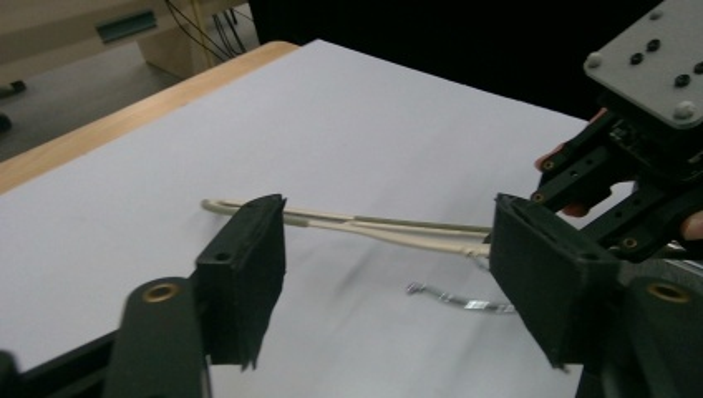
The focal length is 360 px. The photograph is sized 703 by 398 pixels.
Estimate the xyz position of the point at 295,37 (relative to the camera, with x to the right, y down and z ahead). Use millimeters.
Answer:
(-215, -621, 1375)

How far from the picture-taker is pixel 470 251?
296 mm

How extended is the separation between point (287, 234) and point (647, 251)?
24.6 cm

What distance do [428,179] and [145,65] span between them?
198.9 cm

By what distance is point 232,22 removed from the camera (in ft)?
5.79

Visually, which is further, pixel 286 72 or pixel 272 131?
pixel 286 72

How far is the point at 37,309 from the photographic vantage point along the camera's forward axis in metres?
0.27

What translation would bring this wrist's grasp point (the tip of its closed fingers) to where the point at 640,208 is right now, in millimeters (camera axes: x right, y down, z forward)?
(133, -3, 63)

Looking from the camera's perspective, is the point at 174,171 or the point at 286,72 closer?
the point at 174,171

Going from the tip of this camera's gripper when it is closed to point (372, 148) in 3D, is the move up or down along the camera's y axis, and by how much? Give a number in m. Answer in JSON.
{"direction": "up", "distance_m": 0.064}

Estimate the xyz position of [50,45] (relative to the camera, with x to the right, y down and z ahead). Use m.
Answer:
(-0.963, -0.491, 1.141)

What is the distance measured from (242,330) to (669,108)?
18.3cm

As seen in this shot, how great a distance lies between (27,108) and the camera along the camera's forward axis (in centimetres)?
156.0

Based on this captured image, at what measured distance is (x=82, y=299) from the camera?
0.27m

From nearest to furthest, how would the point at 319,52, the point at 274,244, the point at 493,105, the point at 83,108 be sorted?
1. the point at 274,244
2. the point at 493,105
3. the point at 319,52
4. the point at 83,108

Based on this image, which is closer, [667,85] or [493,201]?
[667,85]

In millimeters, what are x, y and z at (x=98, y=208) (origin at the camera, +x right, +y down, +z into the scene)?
(-239, 8, 337)

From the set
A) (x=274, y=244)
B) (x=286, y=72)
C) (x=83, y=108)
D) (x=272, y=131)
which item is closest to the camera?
(x=274, y=244)

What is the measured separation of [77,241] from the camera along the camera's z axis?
31.0 centimetres

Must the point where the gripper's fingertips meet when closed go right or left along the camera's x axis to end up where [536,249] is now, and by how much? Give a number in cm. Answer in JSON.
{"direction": "right", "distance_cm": 3.2}

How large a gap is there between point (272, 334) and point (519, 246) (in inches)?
8.26

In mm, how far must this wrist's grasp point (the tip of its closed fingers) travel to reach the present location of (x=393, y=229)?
208

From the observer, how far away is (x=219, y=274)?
70 mm

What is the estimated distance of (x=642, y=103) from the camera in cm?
15.5

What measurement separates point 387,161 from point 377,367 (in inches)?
8.41

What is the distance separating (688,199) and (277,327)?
9.70 inches

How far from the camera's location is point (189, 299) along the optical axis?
0.07 meters
